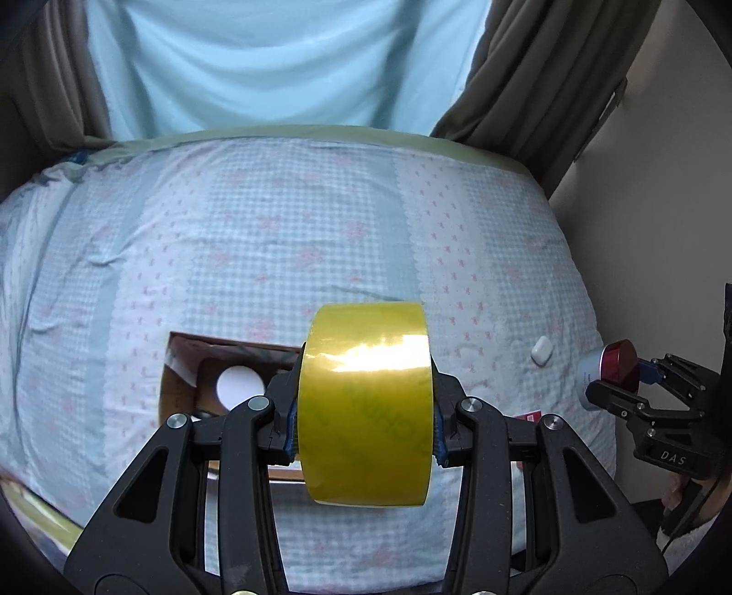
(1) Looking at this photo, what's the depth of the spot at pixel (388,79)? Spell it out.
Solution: Twenty-nine inches
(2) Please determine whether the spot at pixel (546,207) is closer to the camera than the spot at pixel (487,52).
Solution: No
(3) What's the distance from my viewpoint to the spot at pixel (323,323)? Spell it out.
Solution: Four inches
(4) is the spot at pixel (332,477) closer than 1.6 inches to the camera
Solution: No
